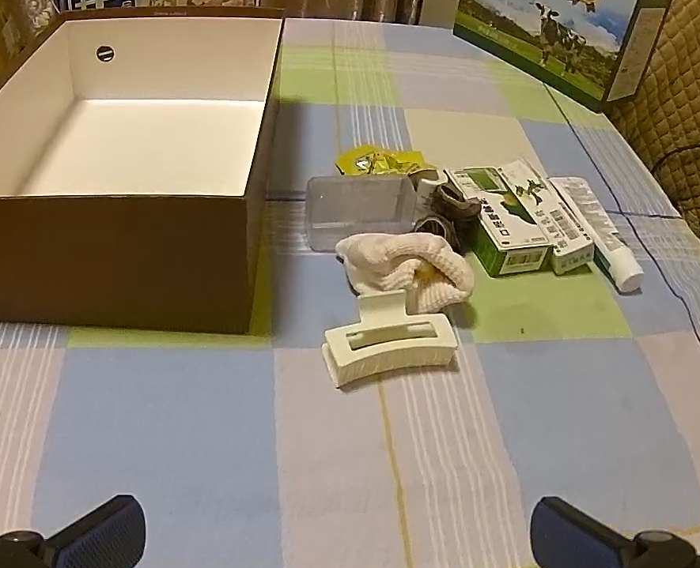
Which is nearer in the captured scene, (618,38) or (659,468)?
(659,468)

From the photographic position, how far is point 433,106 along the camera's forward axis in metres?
0.682

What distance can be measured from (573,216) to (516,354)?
15.6 centimetres

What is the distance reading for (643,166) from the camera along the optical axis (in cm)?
66.6

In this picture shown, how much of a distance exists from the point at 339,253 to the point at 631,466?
27.1cm

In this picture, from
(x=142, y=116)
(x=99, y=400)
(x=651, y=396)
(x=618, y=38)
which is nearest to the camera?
(x=99, y=400)

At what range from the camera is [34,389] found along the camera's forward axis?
350mm

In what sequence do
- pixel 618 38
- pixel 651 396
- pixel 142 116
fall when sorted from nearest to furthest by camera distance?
pixel 651 396
pixel 142 116
pixel 618 38

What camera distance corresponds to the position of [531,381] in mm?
403

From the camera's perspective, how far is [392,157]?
53.7cm

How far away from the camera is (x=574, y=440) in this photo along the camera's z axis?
0.367 meters

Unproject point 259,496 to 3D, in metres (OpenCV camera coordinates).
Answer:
(-0.051, 0.120, 0.317)

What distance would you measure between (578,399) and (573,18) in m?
0.558

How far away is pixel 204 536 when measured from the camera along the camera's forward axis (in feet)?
0.970

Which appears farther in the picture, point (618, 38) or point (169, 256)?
point (618, 38)

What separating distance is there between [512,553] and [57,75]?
0.609 meters

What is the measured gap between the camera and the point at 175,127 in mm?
589

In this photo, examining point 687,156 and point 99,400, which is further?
point 687,156

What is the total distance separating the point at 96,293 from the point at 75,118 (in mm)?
323

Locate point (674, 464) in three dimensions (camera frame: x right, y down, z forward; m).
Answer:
(0.232, 0.121, 0.360)

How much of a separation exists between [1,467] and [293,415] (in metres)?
0.191

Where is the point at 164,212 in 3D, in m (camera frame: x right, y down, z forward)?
(-0.106, -0.043, 0.329)

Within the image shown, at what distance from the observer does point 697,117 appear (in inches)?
37.04
